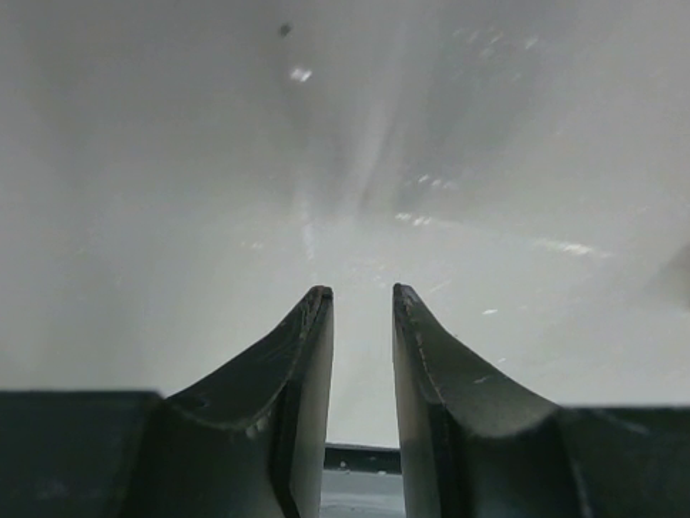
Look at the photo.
Along the viewing direction, how far away is the spot at <455, 304>? Round it. Answer: Somewhere near 20 cm.
Along the viewing direction, how far away is the spot at <107, 276>? Round it. Answer: Somewhere near 19 cm.
Along the viewing direction, how far away is the spot at <84, 213>? Round it. Answer: Somewhere near 17 cm.
Along the viewing direction, how far away is the spot at <22, 421>? Round it. Answer: Somewhere near 3 cm.
Along the viewing direction, how far away is the spot at <287, 431>? Round it. Answer: Somewhere near 7 cm.
Along the viewing direction, how far away is the spot at <354, 487>? Round it. Answer: Somewhere near 36 cm.
Looking at this photo, what's the depth of the spot at <509, 19>? Round it. Answer: 12 cm or so.
Now find how far the spot at <287, 431> is from the spot at <455, 304>. Round it. Answer: Close to 14 cm.
